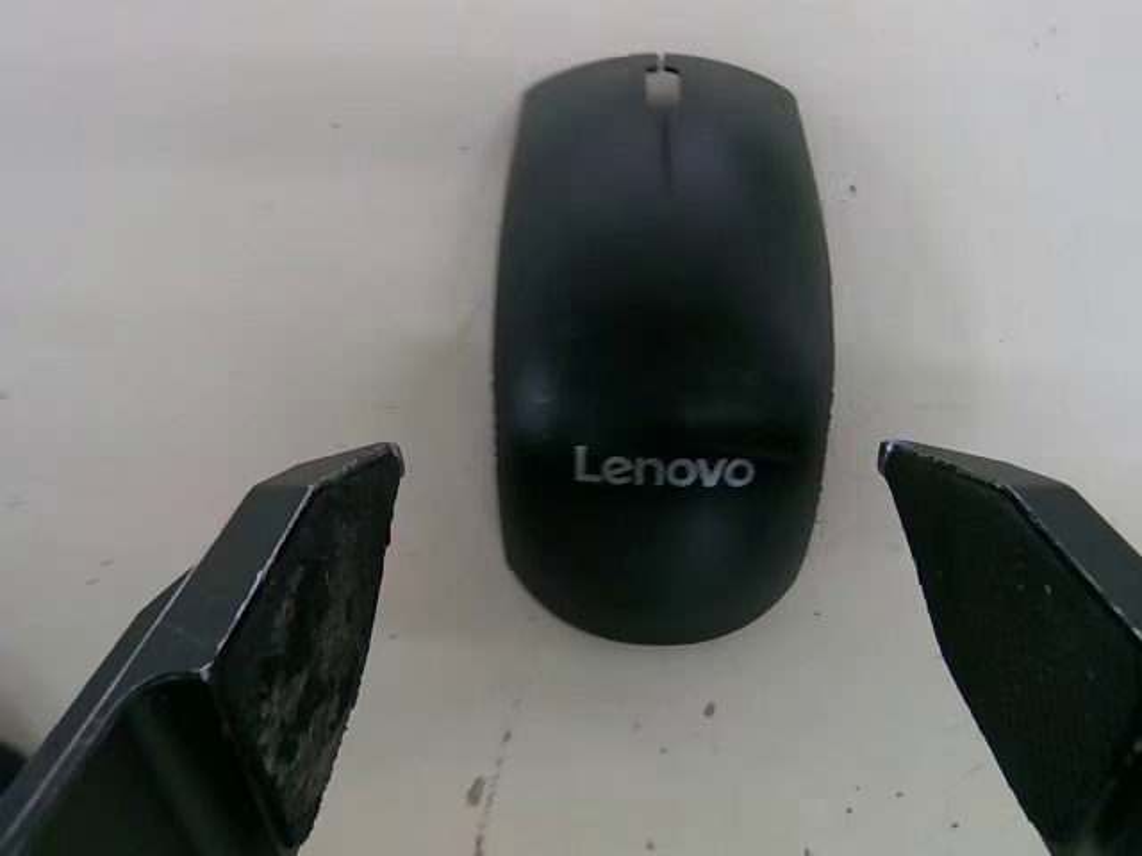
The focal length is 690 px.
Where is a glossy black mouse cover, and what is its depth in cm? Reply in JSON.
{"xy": [664, 304], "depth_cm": 10.9}
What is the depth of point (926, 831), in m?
0.097
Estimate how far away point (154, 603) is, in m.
0.059
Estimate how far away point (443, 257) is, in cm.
13.7
